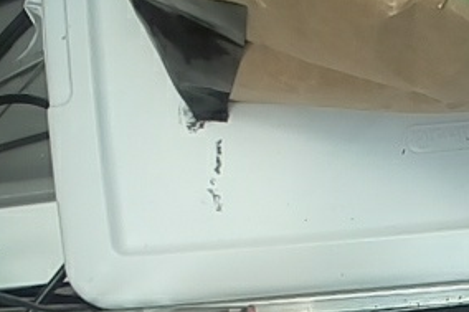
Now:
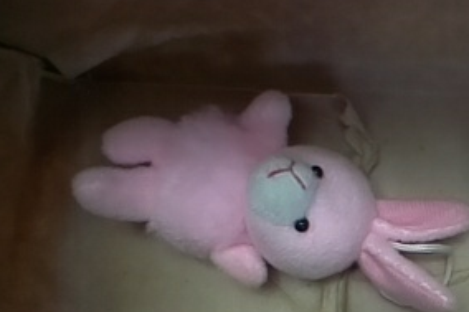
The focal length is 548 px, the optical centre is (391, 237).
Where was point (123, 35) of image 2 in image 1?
out of view
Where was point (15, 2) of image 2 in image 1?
out of view
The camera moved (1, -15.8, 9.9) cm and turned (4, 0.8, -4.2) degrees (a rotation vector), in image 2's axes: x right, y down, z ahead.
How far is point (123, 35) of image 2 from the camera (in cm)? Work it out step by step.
Same point in image 1: out of view, so can't triangulate
Depth: about 14.9 cm
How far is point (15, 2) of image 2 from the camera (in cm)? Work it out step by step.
Same point in image 1: out of view, so can't triangulate
Depth: about 11.8 cm
